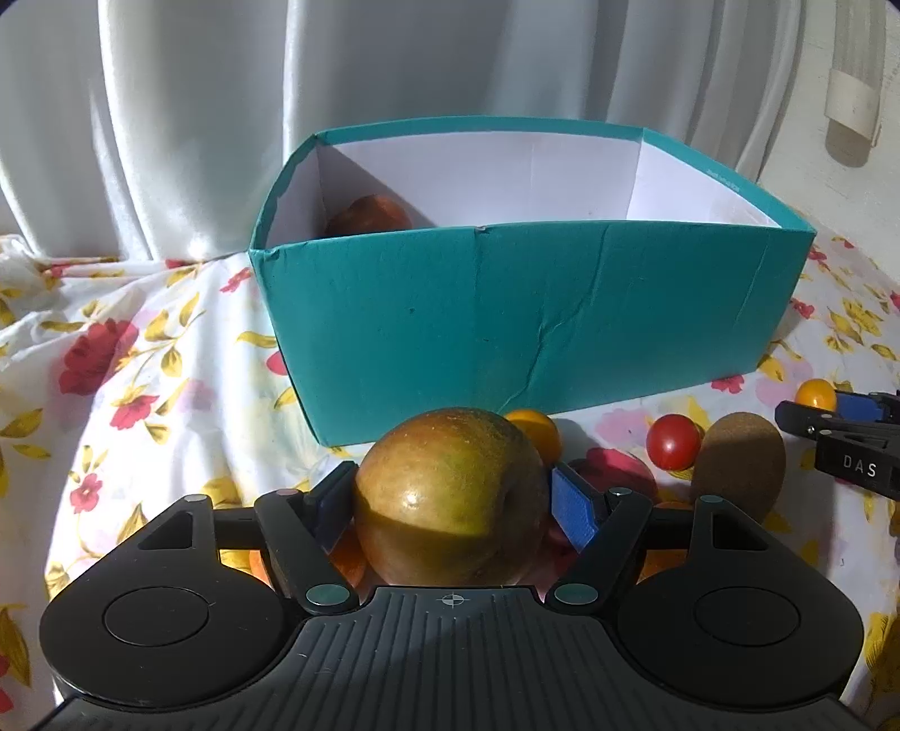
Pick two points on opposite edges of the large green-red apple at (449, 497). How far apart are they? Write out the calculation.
Real size ≈ 5.8 cm
Edges: (354, 497), (548, 497)
Size in pixels = 548 - 354 = 194 px
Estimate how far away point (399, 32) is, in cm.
27.2
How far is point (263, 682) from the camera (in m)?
0.039
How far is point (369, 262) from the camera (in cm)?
13.7
